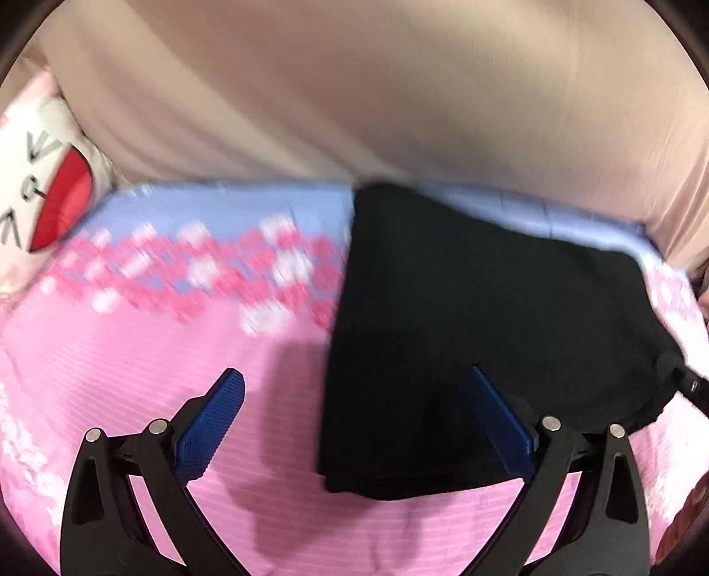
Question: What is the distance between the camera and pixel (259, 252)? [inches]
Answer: 9.8 in.

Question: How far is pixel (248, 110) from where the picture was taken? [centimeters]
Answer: 22.4 cm.

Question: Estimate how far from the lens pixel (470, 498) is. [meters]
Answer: 0.113 m.

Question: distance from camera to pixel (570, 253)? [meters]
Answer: 0.184 m.

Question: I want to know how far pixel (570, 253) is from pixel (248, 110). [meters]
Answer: 0.341 m.

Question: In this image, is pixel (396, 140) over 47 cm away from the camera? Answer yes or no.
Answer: No.

